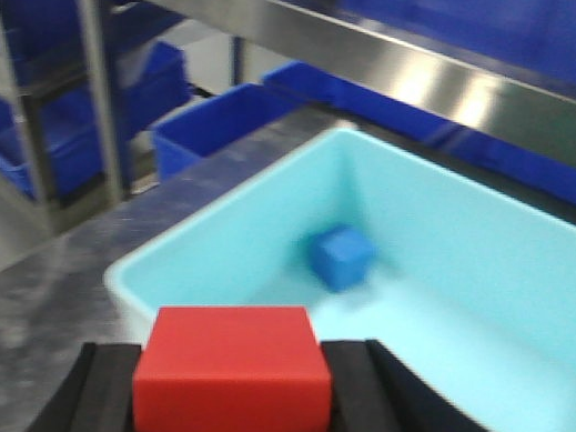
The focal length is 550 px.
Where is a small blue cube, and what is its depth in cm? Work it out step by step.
Position in the image: (341, 257)
Edges: (311, 270), (372, 243)
Size in the image = √((372 - 311)² + (270 - 243)²) = 67 px
True size ≈ 5.2 cm
Depth = focal length × true size / size in the image = 550 × 5.2 / 67 = 42.7 cm
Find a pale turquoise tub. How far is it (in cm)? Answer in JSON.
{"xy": [494, 315], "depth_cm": 40.7}
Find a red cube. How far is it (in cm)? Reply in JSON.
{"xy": [232, 409], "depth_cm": 9.2}
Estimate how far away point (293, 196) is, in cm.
41.3
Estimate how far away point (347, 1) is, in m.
0.60
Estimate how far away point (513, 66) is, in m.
0.53
